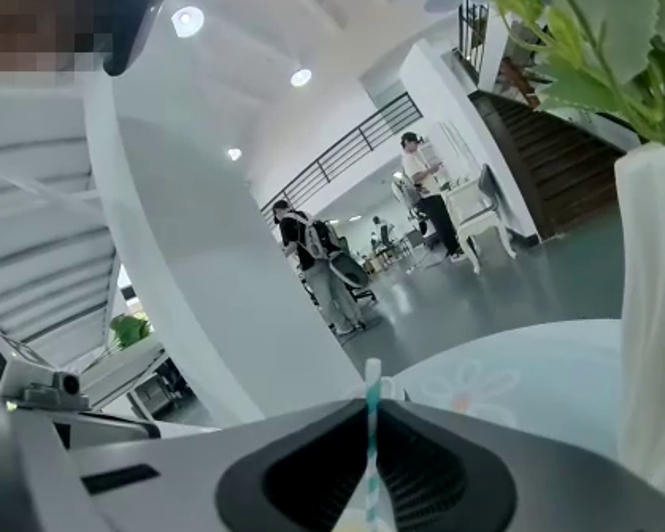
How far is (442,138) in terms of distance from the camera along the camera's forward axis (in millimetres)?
3133

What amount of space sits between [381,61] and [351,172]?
2.826 metres

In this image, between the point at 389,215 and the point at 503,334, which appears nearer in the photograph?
the point at 503,334

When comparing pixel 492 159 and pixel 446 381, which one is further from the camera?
pixel 492 159

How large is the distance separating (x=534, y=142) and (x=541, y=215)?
1492 mm

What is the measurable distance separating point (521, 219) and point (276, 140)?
20.007 ft

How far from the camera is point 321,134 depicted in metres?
5.598

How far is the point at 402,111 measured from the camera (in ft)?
15.781

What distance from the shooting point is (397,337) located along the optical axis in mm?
1622

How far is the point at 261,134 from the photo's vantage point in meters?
6.068

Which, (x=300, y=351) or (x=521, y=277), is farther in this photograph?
(x=521, y=277)

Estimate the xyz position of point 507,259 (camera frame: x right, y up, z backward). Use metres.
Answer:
(1.404, 0.067, -1.636)

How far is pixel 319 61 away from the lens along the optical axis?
494.9 cm

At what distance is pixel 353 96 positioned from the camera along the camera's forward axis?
5069 millimetres

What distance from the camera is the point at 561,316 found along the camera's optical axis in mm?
721

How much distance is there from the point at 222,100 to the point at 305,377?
20.340ft

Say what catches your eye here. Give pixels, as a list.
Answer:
- thin teal-and-white striped straw (372, 454)

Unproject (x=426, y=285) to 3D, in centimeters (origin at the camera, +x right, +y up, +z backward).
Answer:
(97.9, -19.8, -238.6)
